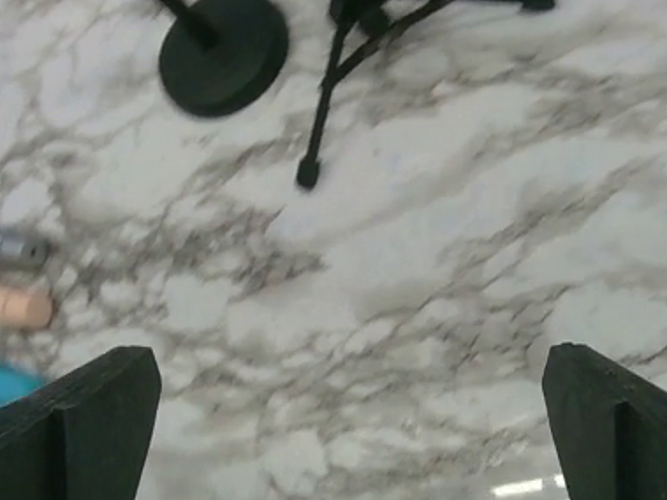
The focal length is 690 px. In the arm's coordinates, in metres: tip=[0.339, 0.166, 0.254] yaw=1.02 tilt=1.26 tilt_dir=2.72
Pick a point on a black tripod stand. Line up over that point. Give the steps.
Black tripod stand: at (359, 0)
Spot straight below the gripper: (544, 462)
Gap right in the image ≈ -0.073 m
Gap up in the image ≈ 0.265 m
Image right, in the arm's axes = (cos(yaw), sin(yaw)) = (cos(1.02), sin(1.02)) = (0.523, 0.852)
Image up, in the arm's axes = (-sin(yaw), cos(yaw)) = (-0.852, 0.523)
Move = gap right * image right + gap up * image up = -0.073 * (0.523, 0.852) + 0.265 * (-0.852, 0.523) = (-0.264, 0.076) m
Target = tip + move = (0.339, 0.166) + (-0.264, 0.076) = (0.075, 0.242) m
Distance to move = sqrt((-0.264)^2 + 0.076^2) = 0.275 m
Already lined up (within 0.02 m)? 0.275 >= 0.02, so no
